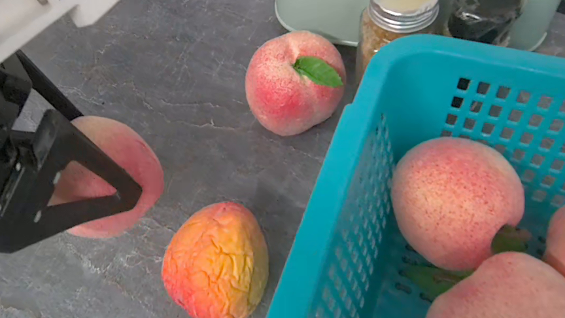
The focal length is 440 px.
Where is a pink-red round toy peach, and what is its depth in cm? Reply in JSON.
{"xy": [296, 73], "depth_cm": 32.7}
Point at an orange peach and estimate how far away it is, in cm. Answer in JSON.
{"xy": [218, 248], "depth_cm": 26.5}
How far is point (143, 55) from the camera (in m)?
0.465
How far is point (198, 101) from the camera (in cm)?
41.6
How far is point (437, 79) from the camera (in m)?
0.271
